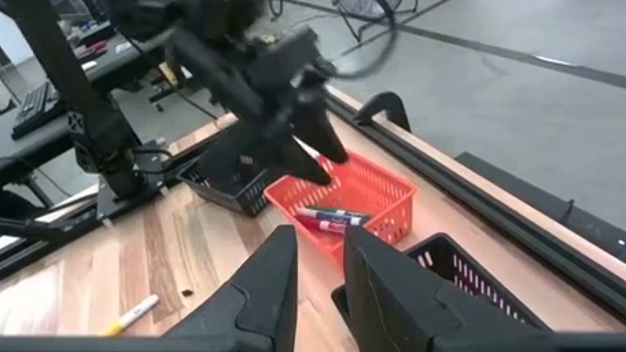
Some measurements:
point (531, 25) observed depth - 267 cm.
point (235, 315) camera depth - 6 cm.
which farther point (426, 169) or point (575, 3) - Point (575, 3).
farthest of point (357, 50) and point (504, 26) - Point (357, 50).
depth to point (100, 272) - 61 cm.
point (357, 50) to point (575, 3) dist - 134 cm.
